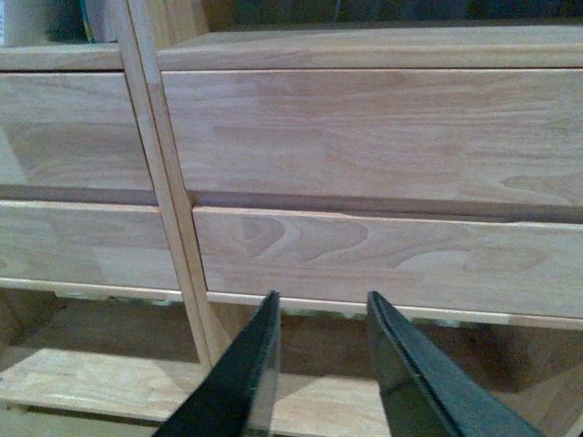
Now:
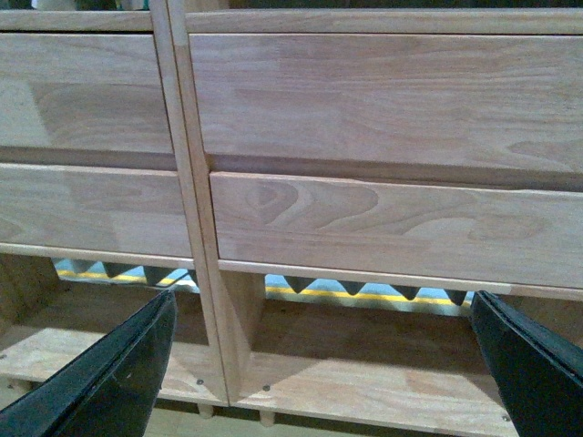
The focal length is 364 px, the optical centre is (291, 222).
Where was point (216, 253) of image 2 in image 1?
[204, 285]
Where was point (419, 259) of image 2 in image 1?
[412, 290]
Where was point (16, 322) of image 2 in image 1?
[13, 343]
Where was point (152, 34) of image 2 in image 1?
[123, 72]
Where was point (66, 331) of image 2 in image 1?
[63, 352]
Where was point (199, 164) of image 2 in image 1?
[180, 200]
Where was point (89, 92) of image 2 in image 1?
[63, 131]
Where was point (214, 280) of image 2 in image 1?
[204, 311]
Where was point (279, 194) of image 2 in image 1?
[265, 229]
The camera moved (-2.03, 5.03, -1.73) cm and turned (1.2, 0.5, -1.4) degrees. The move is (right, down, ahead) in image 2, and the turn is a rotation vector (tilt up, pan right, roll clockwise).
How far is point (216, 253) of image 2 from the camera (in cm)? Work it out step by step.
Same point in image 1: (204, 285)
Lens distortion: small
Without the rotation = (204, 285) rotated by (-1.2, -0.5, 1.4) degrees = (199, 291)
Disparity in y = 291 - 253 = 38 px
Pixels from centre = 291 - 222 = 69 px
Depth = (focal length * move down - pixels from centre * move ahead) / disparity = (364 * 5.03 - 69 * (-1.73)) / 38 = (1830.92 - (-119.37)) / 38 = 1950.29 / 38 = 51.3 cm
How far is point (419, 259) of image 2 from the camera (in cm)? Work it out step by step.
Same point in image 1: (412, 290)
Lens distortion: small
Without the rotation = (412, 290) rotated by (-1.2, -0.5, 1.4) degrees = (407, 301)
Disparity in y = 301 - 259 = 42 px
Pixels from centre = 301 - 222 = 79 px
Depth = (focal length * move down - pixels from centre * move ahead) / disparity = (364 * 5.03 - 79 * (-1.73)) / 42 = (1830.92 - (-136.67)) / 42 = 1967.59 / 42 = 46.8 cm
